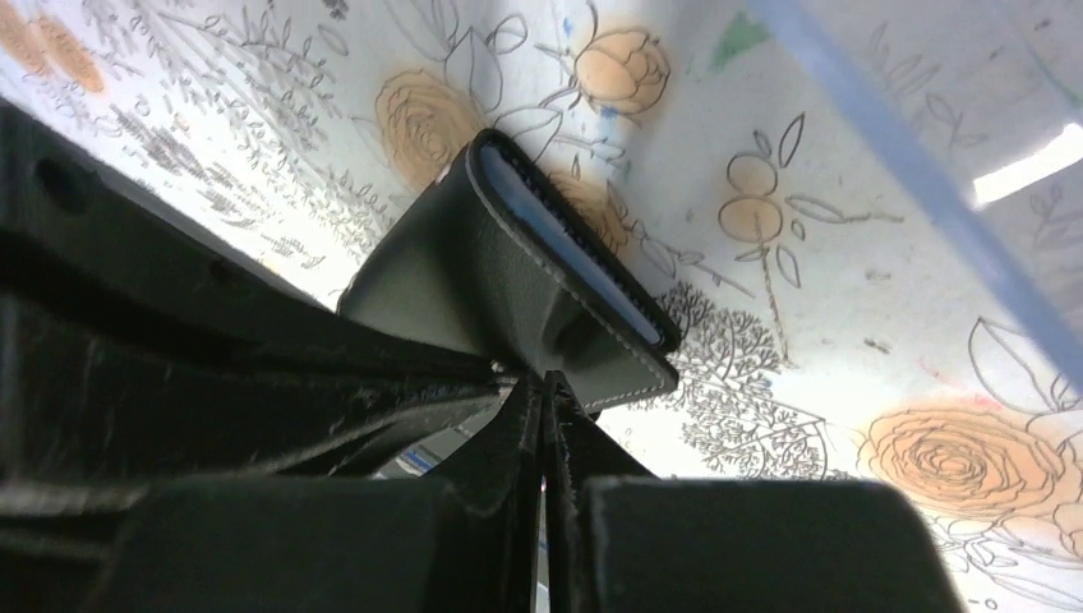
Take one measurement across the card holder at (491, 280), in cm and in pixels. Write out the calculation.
Real size ~ 7.8 cm
Edges: (408, 211), (614, 404)
Apparent size = sqrt((614 - 408)**2 + (404 - 211)**2) = 282 px
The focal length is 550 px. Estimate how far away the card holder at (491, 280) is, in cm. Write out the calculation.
Distance from the camera = focal length * real size / apparent size = 550 * 7.8 / 282 = 15.2 cm
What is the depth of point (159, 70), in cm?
18.5
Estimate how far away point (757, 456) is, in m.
0.16
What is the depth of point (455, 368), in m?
0.15
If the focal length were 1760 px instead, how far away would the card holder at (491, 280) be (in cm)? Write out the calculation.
Distance from the camera = focal length * real size / apparent size = 1760 * 7.8 / 282 = 48.7 cm
